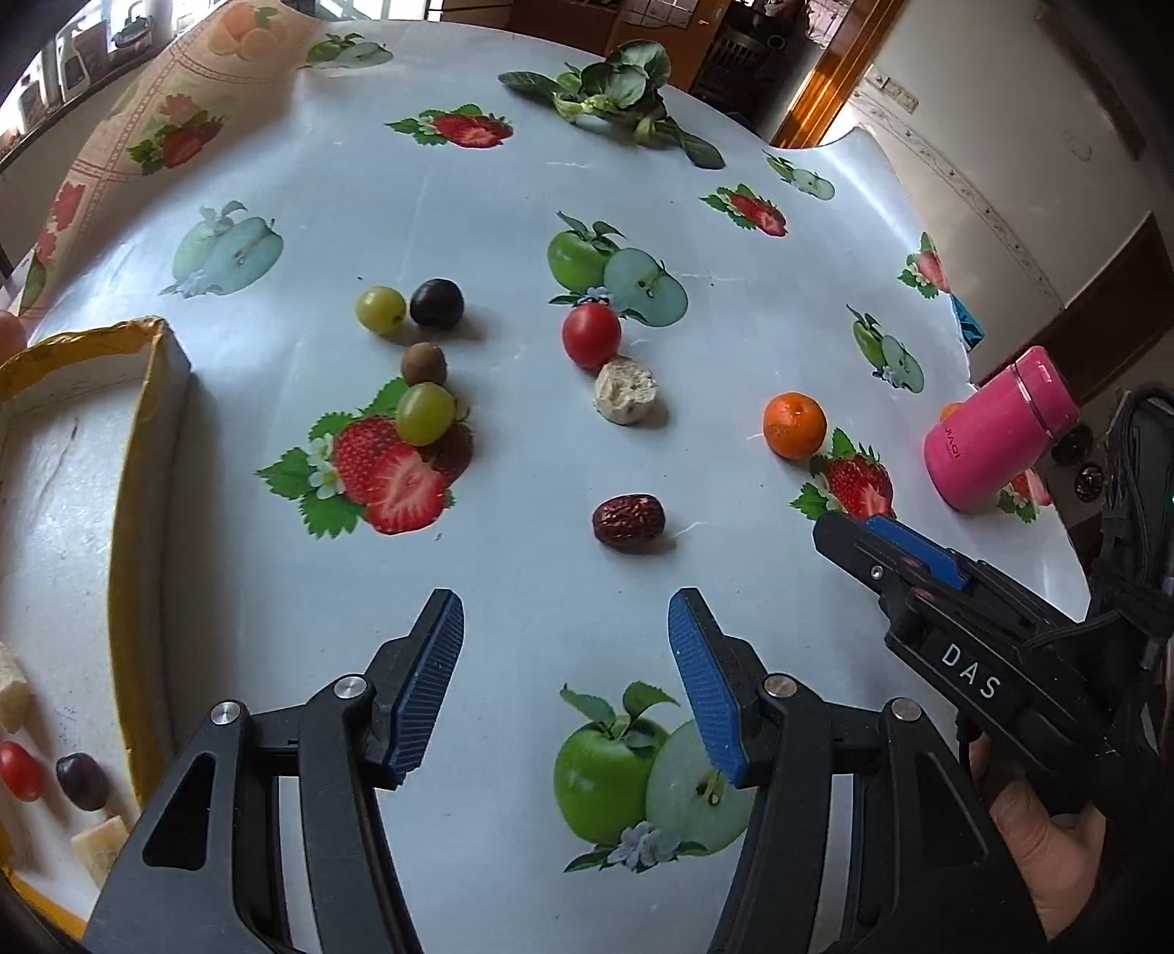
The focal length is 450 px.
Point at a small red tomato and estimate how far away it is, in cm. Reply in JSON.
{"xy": [593, 326], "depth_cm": 21.0}
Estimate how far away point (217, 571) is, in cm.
14.3
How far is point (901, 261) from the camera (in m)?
0.36
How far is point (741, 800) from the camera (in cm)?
14.4
